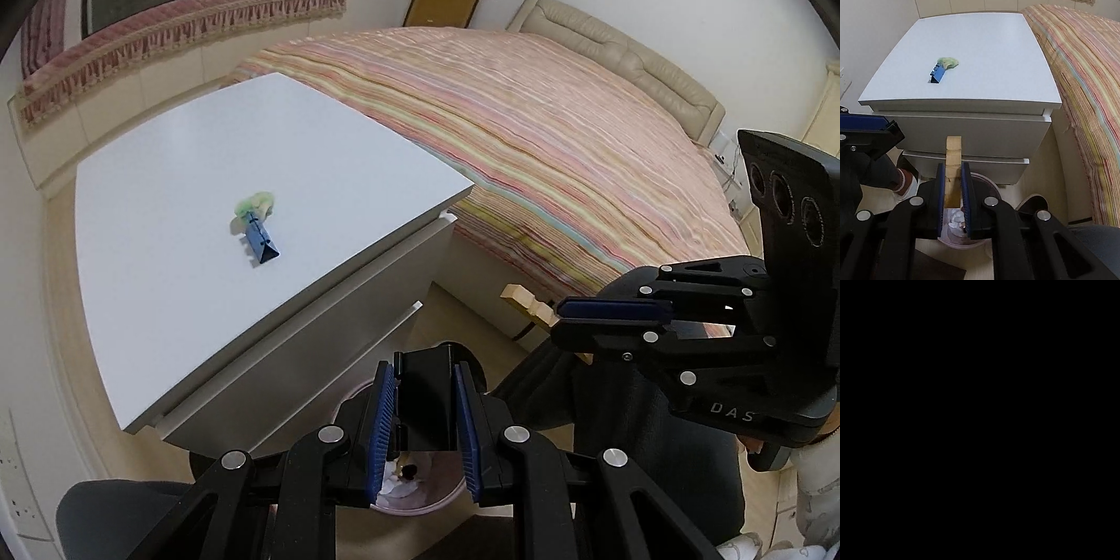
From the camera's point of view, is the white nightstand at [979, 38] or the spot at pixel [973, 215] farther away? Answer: the white nightstand at [979, 38]
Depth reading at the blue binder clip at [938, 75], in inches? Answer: approximately 10 in
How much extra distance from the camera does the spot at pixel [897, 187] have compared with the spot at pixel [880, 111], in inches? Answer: approximately 8 in
